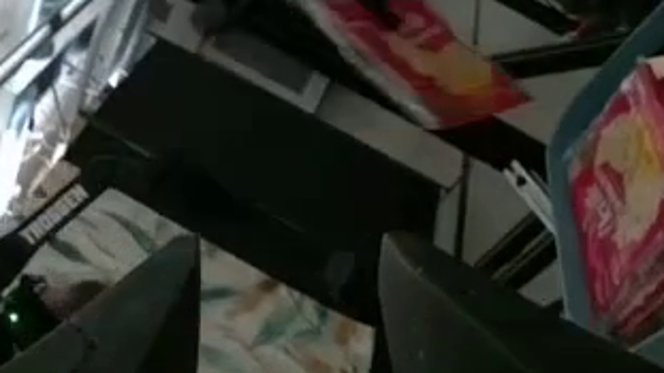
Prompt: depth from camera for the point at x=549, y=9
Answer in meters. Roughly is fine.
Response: 2.7 m.

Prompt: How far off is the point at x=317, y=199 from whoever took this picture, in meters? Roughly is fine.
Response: 3.3 m.

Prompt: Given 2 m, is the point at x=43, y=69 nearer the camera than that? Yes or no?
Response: No.

